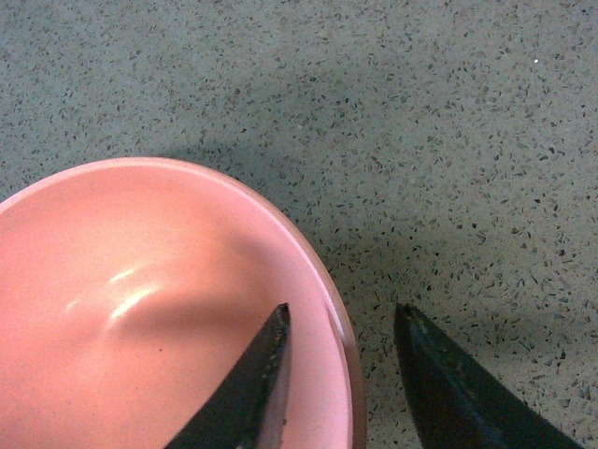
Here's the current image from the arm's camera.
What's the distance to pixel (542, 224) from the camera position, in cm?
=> 13.9 centimetres.
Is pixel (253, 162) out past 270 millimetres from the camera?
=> Nope.
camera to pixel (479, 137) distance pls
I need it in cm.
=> 15.3 centimetres.
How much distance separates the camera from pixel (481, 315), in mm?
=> 135 millimetres.
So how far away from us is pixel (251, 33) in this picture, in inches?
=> 7.5 inches.
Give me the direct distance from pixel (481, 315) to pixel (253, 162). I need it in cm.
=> 11.2 centimetres.
